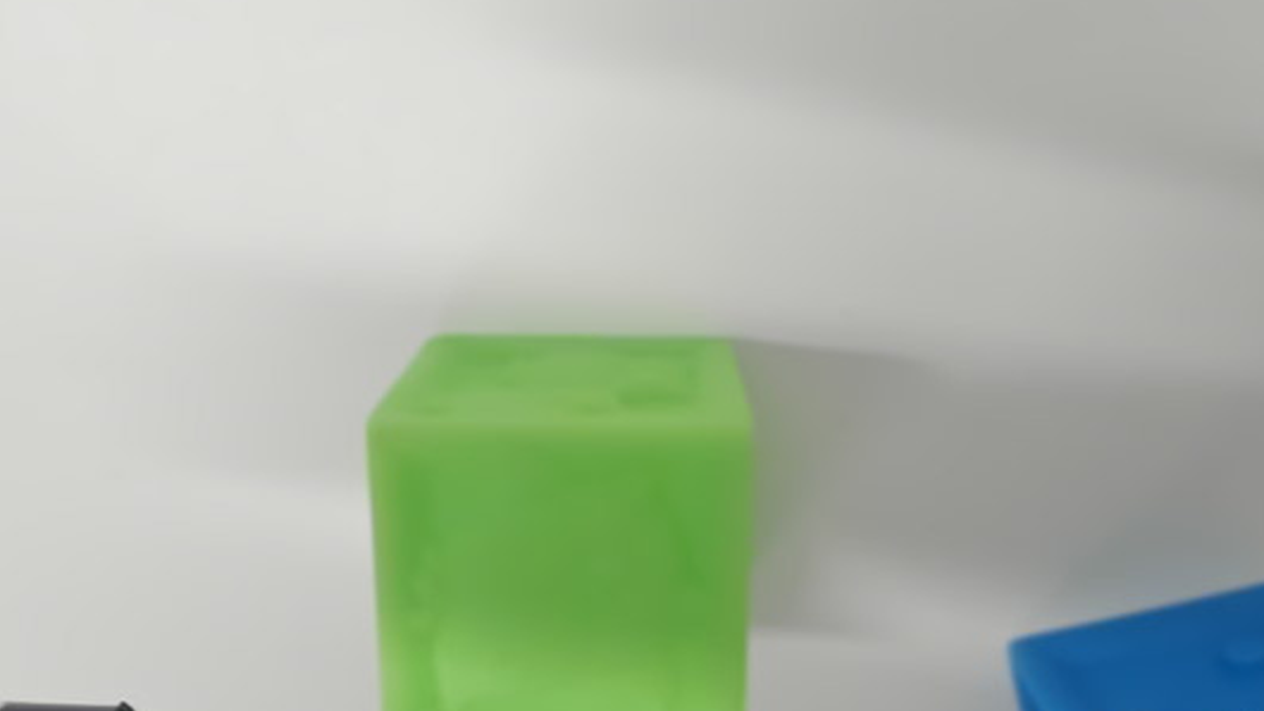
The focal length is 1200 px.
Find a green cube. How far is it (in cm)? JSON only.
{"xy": [564, 480], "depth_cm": 16.5}
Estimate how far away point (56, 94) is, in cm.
20.2
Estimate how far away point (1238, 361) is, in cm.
21.5
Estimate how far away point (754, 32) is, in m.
0.199
